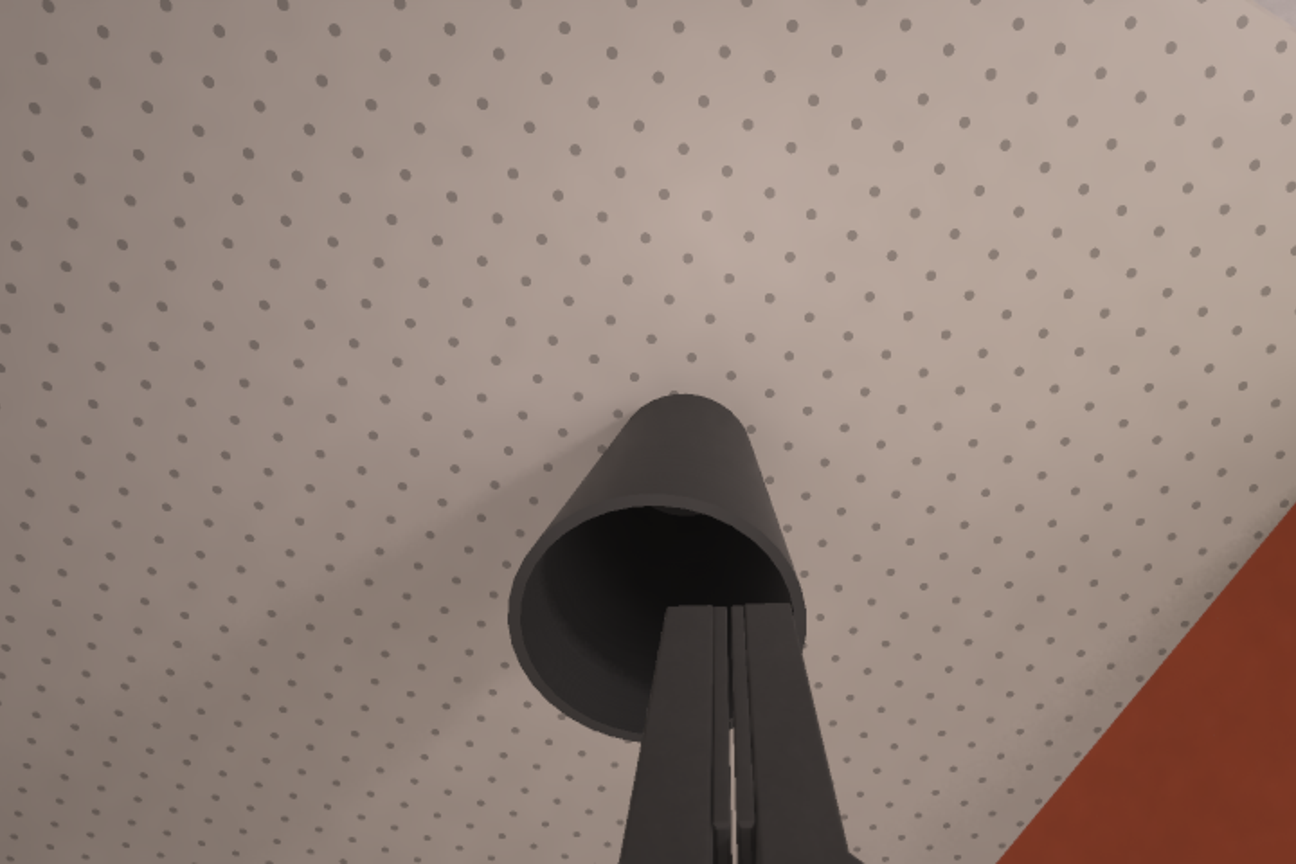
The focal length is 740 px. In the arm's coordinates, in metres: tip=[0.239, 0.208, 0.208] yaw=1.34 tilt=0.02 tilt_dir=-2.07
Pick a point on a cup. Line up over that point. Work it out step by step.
Cup: pixel (647, 560)
Going straight down, the gripper lands at: (732, 372)
Error right in the picture ≈ -0.030 m
Error up in the picture ≈ -0.055 m
Picture right, in the arm's axes = (cos(yaw), sin(yaw)) = (cos(1.34), sin(1.34)) = (0.229, 0.973)
Picture up, in the arm's axes = (-sin(yaw), cos(yaw)) = (-0.973, 0.229)
Move = error right × picture right + error up × picture up = -0.030 × (0.229, 0.973) + (-0.055) × (-0.973, 0.229) = (0.047, -0.042) m
Goal = tip + move = (0.239, 0.208) + (0.047, -0.042) = (0.286, 0.166) m
Distance to move = √(0.047² + (-0.042)²) = 0.063 m
Lined up already (within 0.02 m)? 0.063 ≥ 0.02, so no
